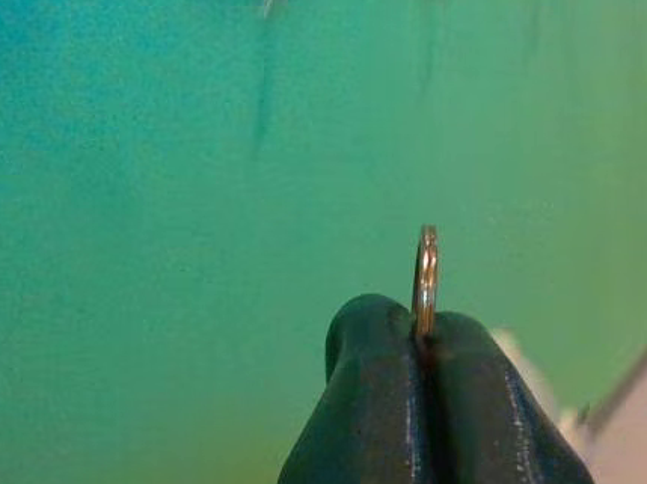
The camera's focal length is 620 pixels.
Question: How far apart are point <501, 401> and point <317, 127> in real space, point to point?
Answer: 0.184 m

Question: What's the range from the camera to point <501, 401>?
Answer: 0.066 m

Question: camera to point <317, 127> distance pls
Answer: 0.238 m

